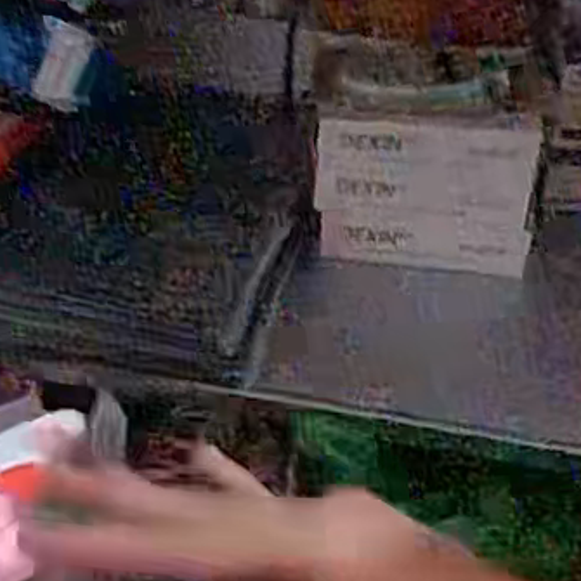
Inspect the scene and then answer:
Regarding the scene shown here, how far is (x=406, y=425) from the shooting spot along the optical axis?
0.676 m

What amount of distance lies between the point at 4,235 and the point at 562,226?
39.7 cm

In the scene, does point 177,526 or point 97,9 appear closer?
point 177,526

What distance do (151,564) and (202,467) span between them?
61mm

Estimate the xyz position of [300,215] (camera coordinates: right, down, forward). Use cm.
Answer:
(0.7, -5.4, 79.9)

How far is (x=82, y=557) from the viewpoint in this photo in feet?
0.942

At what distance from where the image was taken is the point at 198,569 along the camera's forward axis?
28.3 centimetres

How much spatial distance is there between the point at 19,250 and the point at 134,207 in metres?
0.091

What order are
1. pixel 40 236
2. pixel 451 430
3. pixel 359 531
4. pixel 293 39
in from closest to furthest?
pixel 359 531 < pixel 451 430 < pixel 40 236 < pixel 293 39

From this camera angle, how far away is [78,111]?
80.0 centimetres

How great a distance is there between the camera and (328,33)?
0.839 m

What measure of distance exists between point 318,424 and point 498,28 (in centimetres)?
33.3

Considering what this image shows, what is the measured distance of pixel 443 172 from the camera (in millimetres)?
777

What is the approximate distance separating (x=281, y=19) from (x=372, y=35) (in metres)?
0.070

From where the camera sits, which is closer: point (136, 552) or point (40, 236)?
point (136, 552)

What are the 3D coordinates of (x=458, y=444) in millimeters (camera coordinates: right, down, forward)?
(101, 93, 672)

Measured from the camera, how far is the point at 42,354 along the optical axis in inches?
28.85

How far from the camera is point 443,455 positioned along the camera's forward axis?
67.7 centimetres

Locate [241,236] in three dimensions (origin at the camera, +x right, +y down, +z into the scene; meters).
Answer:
(-0.036, -0.039, 0.807)

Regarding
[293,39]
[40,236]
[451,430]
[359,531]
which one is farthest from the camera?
[293,39]

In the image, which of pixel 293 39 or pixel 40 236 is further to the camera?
pixel 293 39

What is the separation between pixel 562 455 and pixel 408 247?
0.694 feet

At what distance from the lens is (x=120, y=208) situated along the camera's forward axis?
0.788 meters
